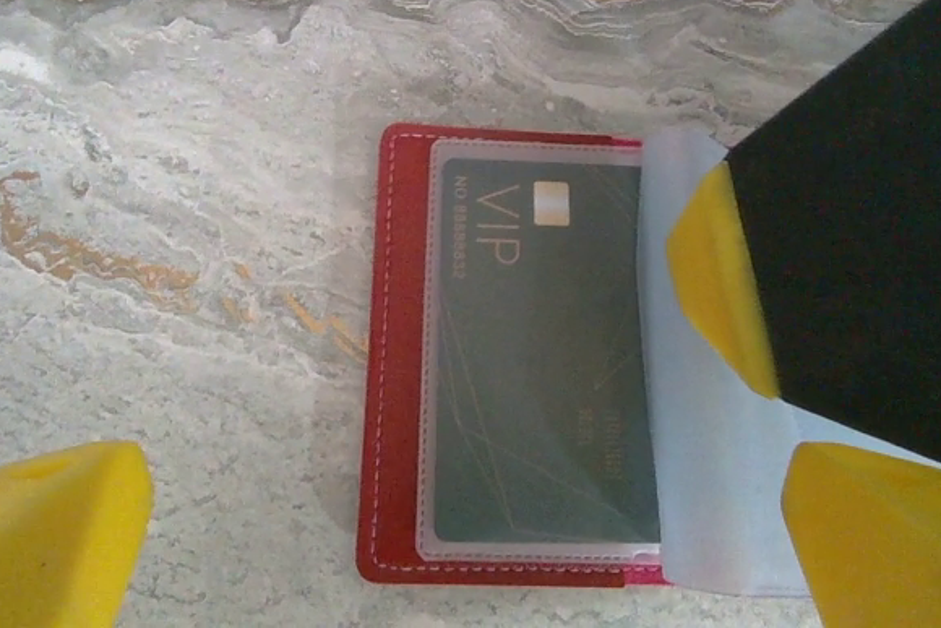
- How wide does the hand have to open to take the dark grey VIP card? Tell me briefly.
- The estimated width of the dark grey VIP card is 4.9 centimeters.
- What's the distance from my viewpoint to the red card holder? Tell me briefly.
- Relative to the camera, the red card holder sits at a depth of 14.0 centimeters.
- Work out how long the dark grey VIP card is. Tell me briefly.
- End to end, the dark grey VIP card spans about 9.0 centimeters.
